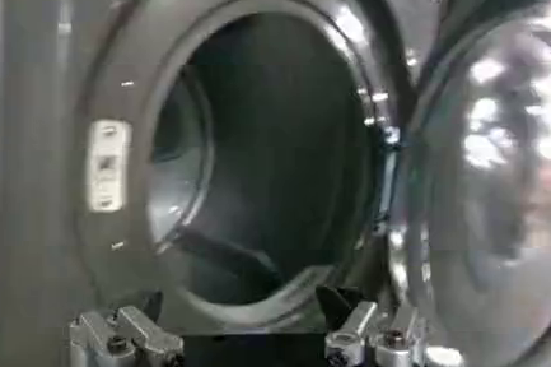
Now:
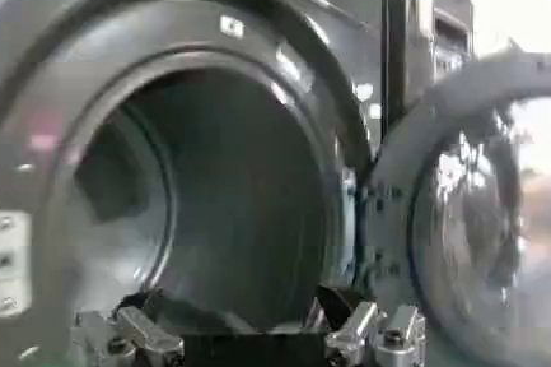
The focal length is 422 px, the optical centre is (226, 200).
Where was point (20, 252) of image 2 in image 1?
[120, 158]
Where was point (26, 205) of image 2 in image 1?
[128, 117]
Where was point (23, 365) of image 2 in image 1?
[113, 253]
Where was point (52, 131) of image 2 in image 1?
[151, 59]
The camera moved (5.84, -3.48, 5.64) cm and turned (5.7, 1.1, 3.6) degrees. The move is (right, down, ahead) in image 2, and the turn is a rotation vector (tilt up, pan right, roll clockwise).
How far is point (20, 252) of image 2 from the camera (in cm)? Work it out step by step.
Match in image 1: (120, 158)
Lens distortion: small
Corrected for the turn = (120, 158) rotated by (-5.7, -1.1, -3.6) degrees = (111, 207)
Disparity in x = 111 - 20 = 91 px
Pixels from centre = 111 - 226 = -115 px
Depth = (focal length * move right - pixels from centre * move ahead) / disparity = (422 * 5.84 - (-115) * 5.64) / 91 = (2464.48 - (-648.6)) / 91 = 3113.08 / 91 = 34.2 cm
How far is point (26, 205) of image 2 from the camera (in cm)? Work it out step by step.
Match in image 1: (128, 117)
Lens distortion: small
Corrected for the turn = (128, 117) rotated by (-5.7, -1.1, -3.6) degrees = (117, 166)
Disparity in x = 117 - 26 = 91 px
Pixels from centre = 117 - 226 = -109 px
Depth = (focal length * move right - pixels from centre * move ahead) / disparity = (422 * 5.84 - (-109) * 5.64) / 91 = (2464.48 - (-614.76)) / 91 = 3079.24 / 91 = 33.8 cm
